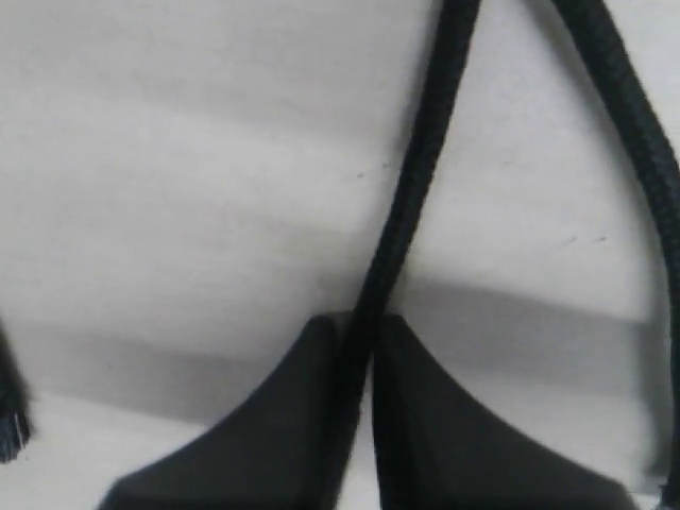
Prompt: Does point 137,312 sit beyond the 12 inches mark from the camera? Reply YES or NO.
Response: NO.

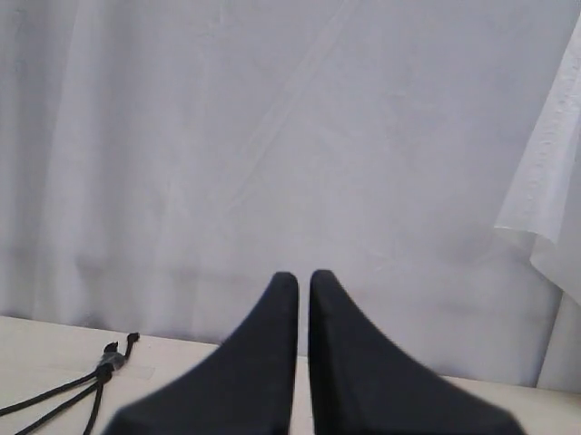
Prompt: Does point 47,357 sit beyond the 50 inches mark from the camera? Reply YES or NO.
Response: NO.

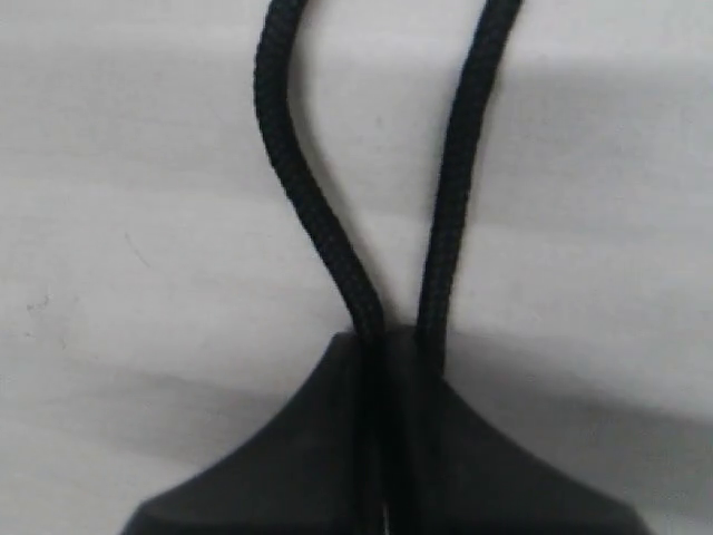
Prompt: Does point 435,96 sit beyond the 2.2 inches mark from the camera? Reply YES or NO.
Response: YES.

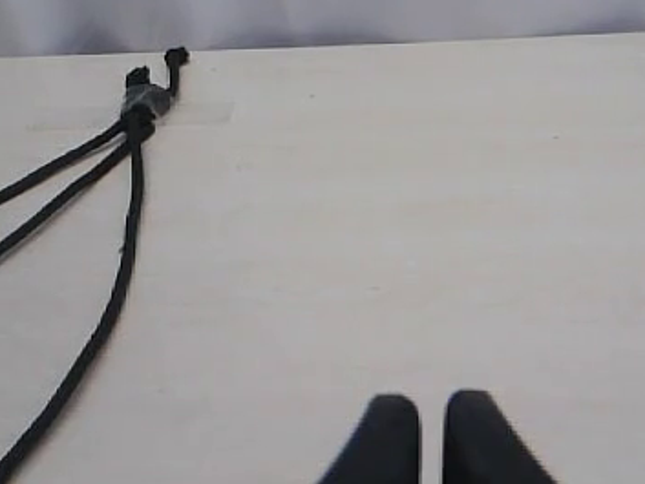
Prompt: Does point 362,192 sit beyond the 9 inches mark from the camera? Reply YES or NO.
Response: YES.

